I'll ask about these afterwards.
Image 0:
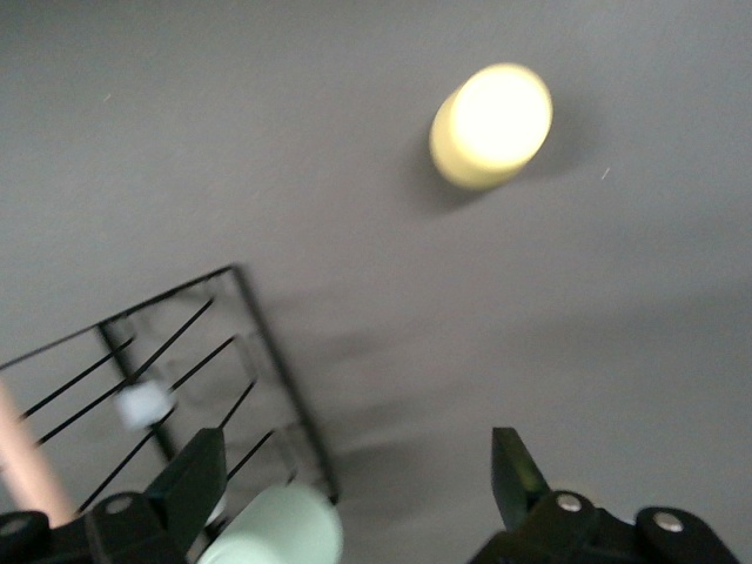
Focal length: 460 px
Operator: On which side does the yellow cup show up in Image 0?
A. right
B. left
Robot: A.
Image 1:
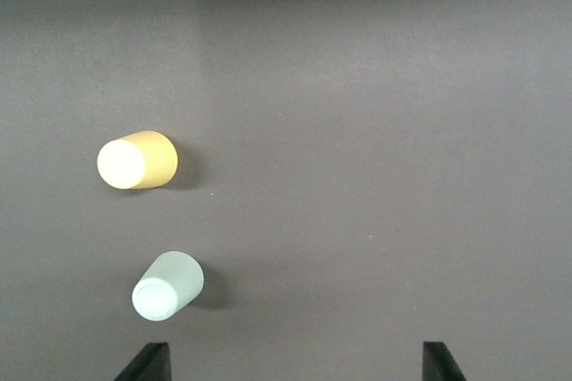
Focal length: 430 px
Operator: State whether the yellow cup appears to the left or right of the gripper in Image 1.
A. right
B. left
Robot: B.
